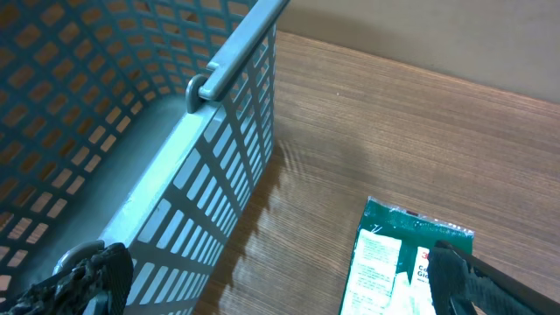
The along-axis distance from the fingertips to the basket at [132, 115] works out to 36.7 cm.
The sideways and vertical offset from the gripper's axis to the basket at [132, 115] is 24.0 cm to the left and 6.5 cm down.
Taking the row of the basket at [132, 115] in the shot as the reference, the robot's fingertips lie below it.
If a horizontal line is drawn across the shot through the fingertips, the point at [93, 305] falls below it.
